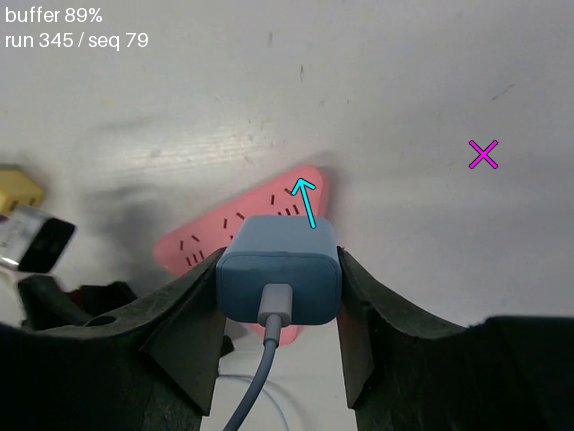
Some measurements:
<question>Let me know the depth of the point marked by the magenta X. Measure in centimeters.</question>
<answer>It's about 26.5 cm away.</answer>
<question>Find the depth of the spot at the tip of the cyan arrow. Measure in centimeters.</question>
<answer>That's 25.8 cm.</answer>
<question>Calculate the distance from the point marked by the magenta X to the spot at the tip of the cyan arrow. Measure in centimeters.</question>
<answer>14.1 cm or so.</answer>
